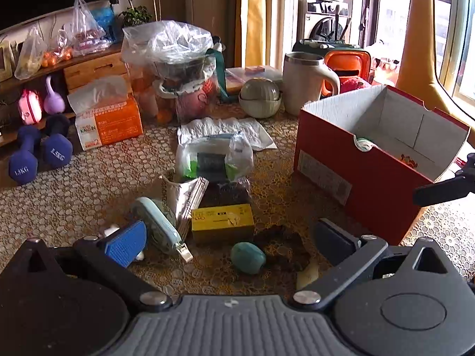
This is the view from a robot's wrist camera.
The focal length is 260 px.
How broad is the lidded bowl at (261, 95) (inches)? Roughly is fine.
About 4 inches.
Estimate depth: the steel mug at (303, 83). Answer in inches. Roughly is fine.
About 20 inches.
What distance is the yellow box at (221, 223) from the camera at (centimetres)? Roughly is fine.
About 28 centimetres.
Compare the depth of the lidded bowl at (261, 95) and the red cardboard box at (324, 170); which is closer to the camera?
The red cardboard box.
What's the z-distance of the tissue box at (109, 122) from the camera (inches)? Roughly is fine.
About 18 inches.
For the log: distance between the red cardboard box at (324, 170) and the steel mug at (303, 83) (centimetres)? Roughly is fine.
About 24 centimetres.
